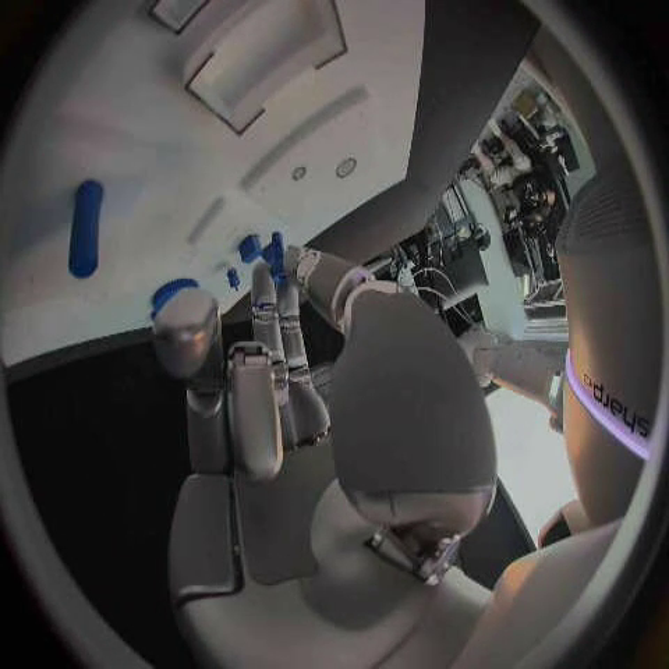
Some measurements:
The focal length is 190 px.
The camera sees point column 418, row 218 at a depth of 0.442 m.
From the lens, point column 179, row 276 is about 0.164 m away.
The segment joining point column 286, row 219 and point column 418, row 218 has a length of 0.413 m.
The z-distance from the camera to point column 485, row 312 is 2.145 m.
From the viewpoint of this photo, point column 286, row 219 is 0.193 m away.
